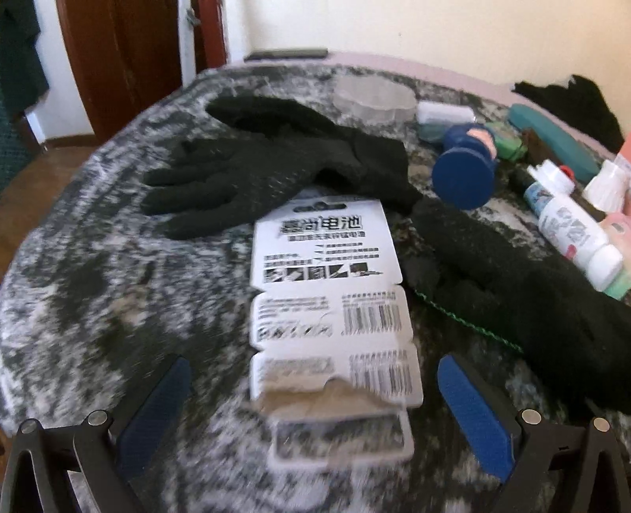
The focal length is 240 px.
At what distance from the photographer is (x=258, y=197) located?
0.497 ft

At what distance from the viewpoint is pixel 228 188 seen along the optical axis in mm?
157

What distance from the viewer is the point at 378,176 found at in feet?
0.48

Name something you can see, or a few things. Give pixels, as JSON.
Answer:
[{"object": "desk", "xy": [131, 270]}]

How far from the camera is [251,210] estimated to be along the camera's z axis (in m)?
0.15

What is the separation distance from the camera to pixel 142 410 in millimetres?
56

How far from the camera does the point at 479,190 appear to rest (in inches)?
5.54

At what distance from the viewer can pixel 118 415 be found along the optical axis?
0.05m

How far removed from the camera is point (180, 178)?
170 mm
